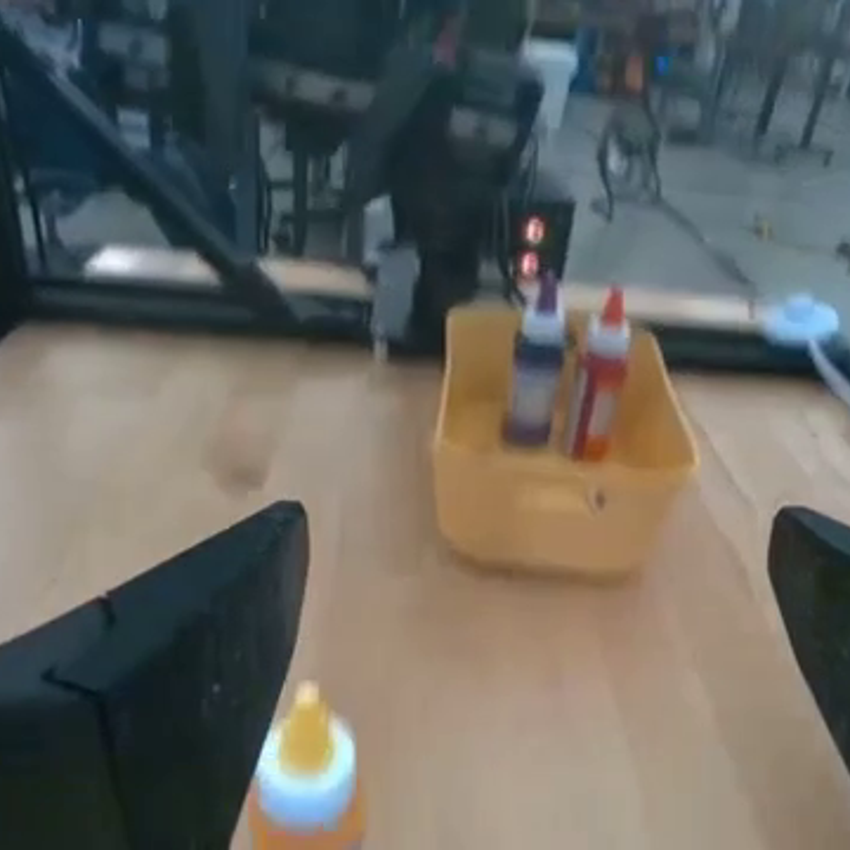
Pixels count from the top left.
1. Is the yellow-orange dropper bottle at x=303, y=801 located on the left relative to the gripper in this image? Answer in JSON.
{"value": true}
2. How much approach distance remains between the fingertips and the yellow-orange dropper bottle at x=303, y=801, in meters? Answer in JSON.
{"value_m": 0.059}
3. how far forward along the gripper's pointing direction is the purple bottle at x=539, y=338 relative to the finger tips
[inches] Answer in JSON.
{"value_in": 14.4}
